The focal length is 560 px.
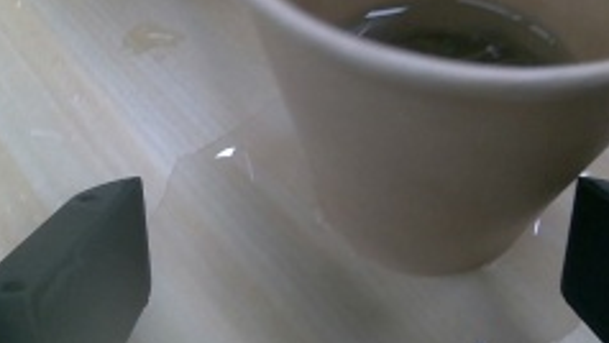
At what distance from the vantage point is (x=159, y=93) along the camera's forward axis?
16.2cm

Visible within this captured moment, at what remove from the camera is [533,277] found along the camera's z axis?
0.124 m

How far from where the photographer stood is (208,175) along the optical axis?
0.479 feet

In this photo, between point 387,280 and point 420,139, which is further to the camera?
point 387,280

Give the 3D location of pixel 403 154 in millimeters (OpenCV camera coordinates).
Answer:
(13, -2, 72)

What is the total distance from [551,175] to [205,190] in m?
0.089

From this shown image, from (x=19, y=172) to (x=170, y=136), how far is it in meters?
0.043

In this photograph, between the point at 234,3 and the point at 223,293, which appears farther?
the point at 234,3

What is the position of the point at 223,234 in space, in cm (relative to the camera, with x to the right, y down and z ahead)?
(-2.0, 1.5, 13.7)

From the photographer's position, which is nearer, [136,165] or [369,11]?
[369,11]

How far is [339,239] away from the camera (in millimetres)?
133

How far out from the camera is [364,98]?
0.205 ft

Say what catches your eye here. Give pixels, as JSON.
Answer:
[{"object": "paper cup", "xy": [482, 60]}]

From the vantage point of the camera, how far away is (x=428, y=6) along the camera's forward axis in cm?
12.8

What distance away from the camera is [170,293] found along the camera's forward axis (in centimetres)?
13.0

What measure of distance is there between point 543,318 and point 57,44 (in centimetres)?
15.9

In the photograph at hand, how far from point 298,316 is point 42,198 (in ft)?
0.250

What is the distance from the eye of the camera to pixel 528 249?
12.8 cm
